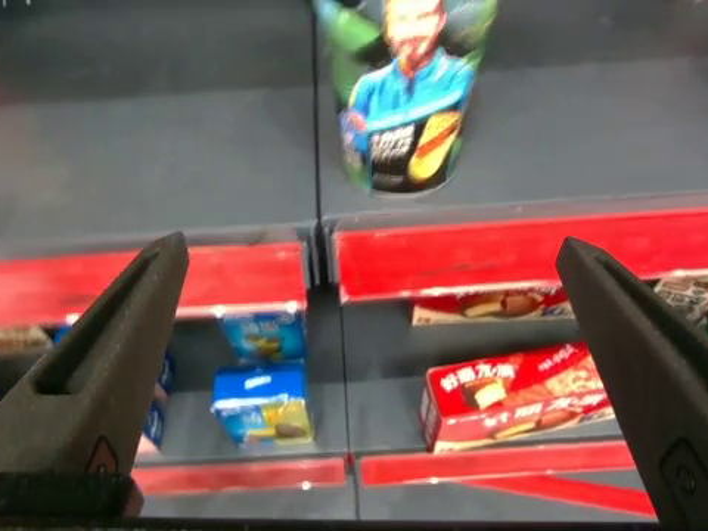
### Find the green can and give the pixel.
(403, 89)

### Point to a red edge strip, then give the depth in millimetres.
(462, 251), 260 mm

